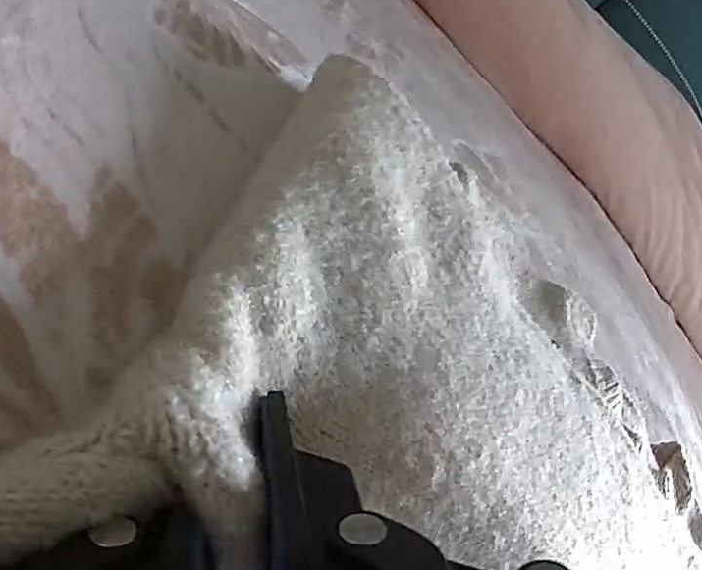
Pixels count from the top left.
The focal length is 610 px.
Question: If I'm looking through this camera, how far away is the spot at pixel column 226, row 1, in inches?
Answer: 9.2 in

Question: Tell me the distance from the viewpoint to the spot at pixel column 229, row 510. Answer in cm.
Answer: 8.4 cm

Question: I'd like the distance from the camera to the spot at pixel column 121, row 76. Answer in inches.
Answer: 6.0 in

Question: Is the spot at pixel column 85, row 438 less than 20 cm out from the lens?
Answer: yes

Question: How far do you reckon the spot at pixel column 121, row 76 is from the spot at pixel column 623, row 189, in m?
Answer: 0.819 m

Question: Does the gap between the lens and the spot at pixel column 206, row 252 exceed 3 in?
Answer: yes

